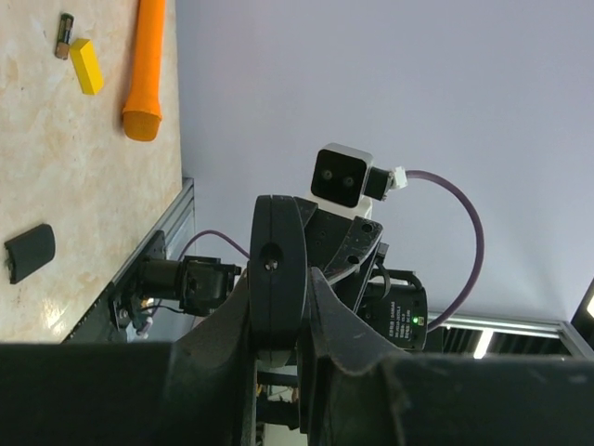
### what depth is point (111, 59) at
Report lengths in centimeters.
Roughly 47 centimeters.

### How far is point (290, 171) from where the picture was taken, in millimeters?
Roughly 857 millimeters.

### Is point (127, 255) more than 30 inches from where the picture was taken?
Nope.

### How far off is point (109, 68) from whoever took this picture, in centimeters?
Roughly 47 centimeters.

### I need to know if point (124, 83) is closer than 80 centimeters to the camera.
Yep.

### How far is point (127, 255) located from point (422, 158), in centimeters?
Roughly 59 centimeters.

